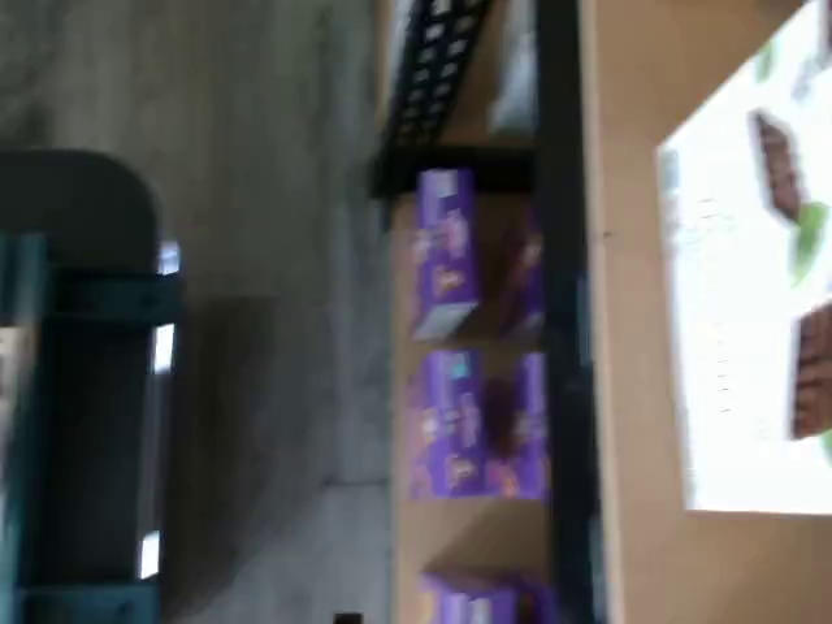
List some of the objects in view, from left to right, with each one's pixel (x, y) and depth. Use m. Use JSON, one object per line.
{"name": "black perforated metal bracket", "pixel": [441, 37], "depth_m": 0.683}
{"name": "purple box", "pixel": [447, 290], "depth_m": 0.768}
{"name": "purple box", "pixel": [449, 454], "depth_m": 0.734}
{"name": "clear plastic bag", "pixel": [514, 109], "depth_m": 0.956}
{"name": "purple box", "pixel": [524, 295], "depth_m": 0.847}
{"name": "purple box", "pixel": [525, 473], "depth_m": 0.767}

